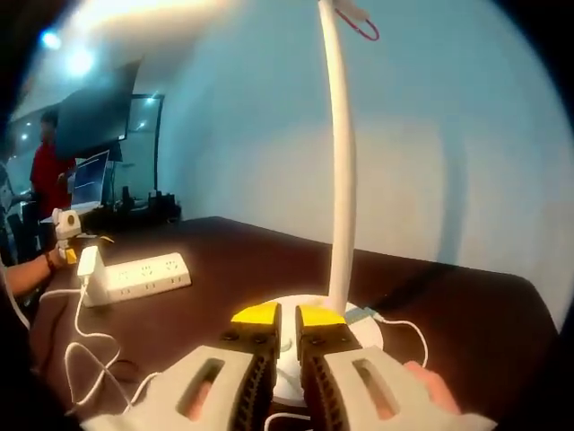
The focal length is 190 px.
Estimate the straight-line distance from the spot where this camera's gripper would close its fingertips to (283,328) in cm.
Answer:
6.7

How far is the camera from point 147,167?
2.001 m

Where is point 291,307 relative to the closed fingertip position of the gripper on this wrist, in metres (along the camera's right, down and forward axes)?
(-0.007, 0.048, 0.073)

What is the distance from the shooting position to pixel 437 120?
263 mm

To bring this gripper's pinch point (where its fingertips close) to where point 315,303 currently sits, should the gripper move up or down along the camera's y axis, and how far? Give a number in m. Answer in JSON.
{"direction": "down", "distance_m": 0.047}

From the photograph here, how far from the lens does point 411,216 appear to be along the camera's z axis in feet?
1.117

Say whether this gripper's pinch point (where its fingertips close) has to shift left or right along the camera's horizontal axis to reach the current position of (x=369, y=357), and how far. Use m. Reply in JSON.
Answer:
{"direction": "right", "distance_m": 0.018}

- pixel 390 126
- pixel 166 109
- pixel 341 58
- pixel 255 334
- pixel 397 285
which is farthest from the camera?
pixel 166 109

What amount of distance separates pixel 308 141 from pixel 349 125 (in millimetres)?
409

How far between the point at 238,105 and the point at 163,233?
60.6 centimetres

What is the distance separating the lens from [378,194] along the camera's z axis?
0.384 m

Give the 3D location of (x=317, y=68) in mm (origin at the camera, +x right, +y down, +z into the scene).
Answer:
(88, -457, 446)

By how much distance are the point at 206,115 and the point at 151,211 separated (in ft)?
2.730

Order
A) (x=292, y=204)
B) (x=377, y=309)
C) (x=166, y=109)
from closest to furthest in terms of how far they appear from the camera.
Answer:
(x=377, y=309)
(x=292, y=204)
(x=166, y=109)

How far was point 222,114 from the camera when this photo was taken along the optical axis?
0.796 m

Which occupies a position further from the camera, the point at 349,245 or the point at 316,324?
the point at 349,245

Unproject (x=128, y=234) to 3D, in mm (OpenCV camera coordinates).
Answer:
(-593, 65, 516)

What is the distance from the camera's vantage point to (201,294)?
23.7cm

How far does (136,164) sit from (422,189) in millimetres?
2902

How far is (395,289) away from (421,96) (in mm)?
396

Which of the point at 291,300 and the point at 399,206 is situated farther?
the point at 399,206

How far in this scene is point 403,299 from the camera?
0.693 feet

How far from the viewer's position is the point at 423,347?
0.119 metres

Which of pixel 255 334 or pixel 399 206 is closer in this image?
pixel 255 334

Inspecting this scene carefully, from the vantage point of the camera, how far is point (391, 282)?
0.262m

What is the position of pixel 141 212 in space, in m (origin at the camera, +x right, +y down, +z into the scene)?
(-1.125, -0.038, 1.129)

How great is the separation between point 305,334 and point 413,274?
0.302m
